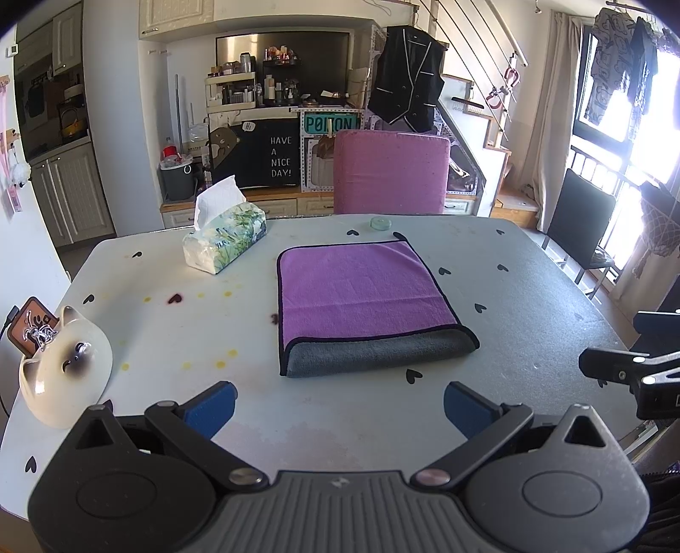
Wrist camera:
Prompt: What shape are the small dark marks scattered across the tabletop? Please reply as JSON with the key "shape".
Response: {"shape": "heart"}

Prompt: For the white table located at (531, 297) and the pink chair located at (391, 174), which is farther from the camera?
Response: The pink chair

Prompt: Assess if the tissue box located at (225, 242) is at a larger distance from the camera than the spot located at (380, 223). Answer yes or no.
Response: No

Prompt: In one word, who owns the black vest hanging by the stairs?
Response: Unknown

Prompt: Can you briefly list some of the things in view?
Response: Table, cloth, tissues, chairs, curtain, hanging clothes

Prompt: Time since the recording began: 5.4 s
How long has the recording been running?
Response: 5.4 s

